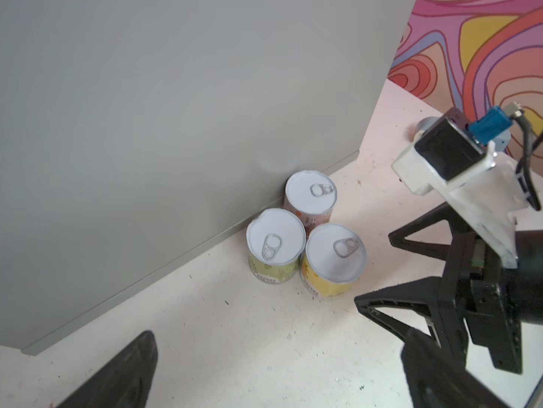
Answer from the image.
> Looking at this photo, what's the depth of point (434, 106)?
25.2 inches
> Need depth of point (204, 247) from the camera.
14.1 inches
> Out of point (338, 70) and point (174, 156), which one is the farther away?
point (338, 70)
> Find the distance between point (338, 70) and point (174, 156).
7.9 inches
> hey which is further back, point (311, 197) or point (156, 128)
point (311, 197)
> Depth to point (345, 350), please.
11.8 inches
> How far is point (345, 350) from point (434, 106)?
24.7 inches
